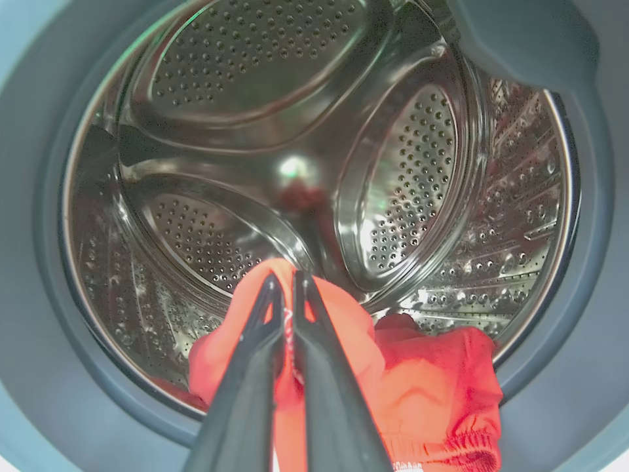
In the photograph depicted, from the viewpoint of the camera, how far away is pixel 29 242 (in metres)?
0.149

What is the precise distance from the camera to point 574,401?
169 mm

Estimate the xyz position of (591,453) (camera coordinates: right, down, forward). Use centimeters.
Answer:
(14.1, 11.0, 15.8)

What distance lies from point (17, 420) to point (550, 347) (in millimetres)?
287

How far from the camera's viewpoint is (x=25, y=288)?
14.3 cm

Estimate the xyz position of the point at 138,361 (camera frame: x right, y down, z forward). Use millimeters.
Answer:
(-140, 101, 237)

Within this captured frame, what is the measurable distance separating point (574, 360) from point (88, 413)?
0.276m

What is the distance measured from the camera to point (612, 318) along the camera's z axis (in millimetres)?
157

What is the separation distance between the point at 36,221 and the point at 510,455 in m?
0.302

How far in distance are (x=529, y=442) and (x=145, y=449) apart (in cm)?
23.5

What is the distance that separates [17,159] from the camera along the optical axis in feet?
0.399

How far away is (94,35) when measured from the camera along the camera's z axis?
117mm

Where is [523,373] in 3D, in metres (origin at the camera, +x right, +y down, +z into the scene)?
(0.133, 0.087, 0.204)

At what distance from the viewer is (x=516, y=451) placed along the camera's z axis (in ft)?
0.609

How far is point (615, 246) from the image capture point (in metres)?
0.153

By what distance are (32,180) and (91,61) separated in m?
0.064

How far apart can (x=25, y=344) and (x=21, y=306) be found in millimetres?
19

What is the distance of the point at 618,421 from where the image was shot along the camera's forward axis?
150mm
